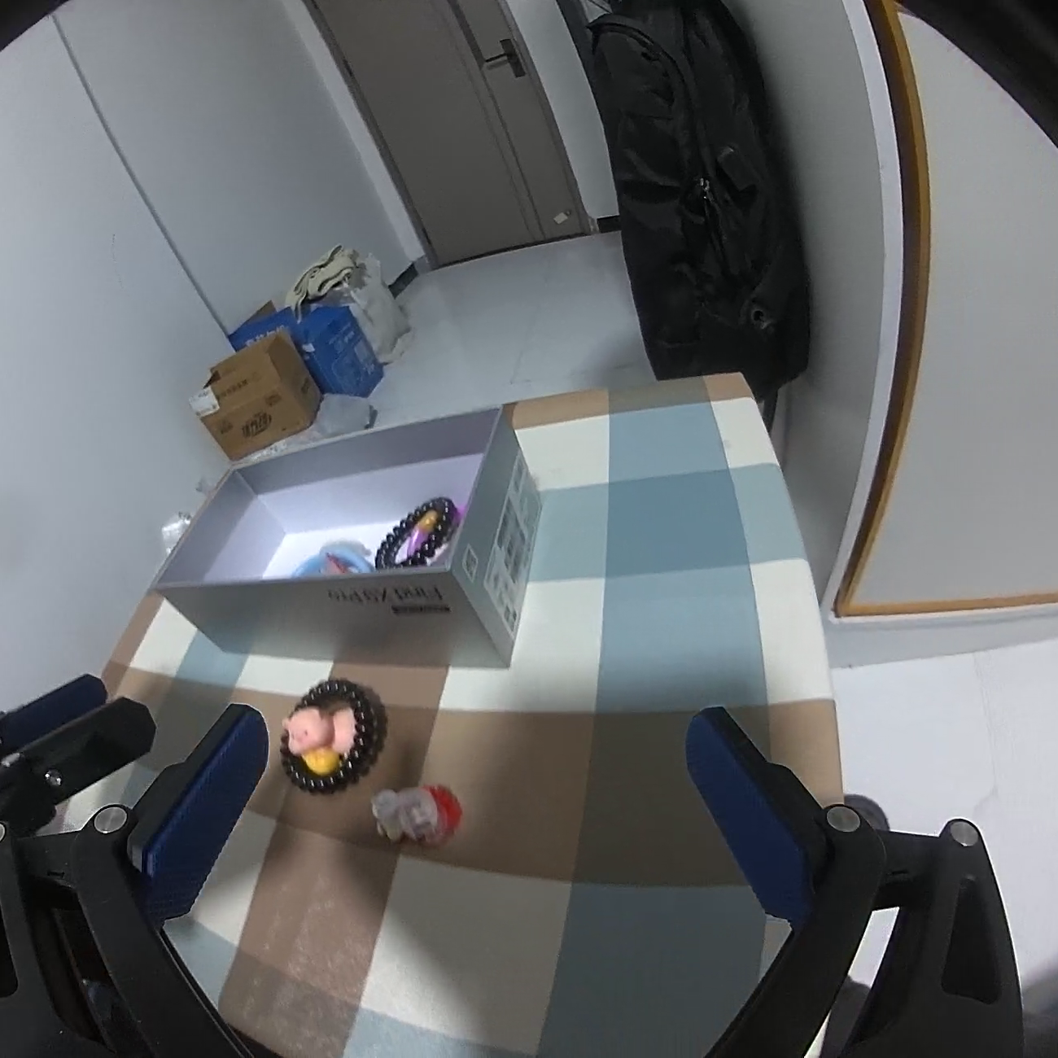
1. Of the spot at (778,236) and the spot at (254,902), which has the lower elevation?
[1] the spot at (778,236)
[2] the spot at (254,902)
2
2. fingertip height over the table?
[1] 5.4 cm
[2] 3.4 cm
1
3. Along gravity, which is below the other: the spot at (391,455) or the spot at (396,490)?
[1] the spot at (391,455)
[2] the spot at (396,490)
2
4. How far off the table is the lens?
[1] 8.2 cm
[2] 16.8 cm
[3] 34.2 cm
2
